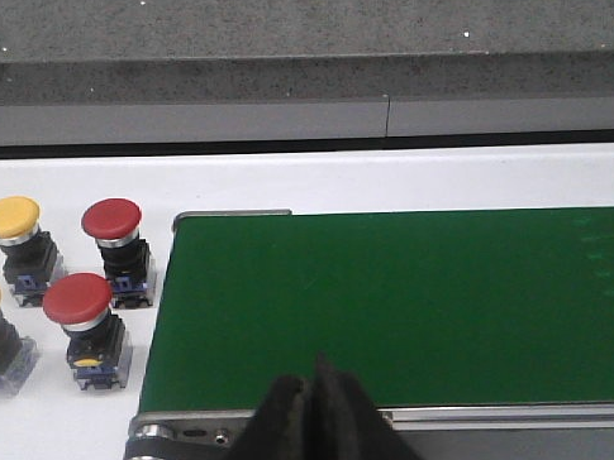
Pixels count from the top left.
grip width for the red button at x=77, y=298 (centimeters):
3.8
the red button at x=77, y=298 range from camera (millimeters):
360
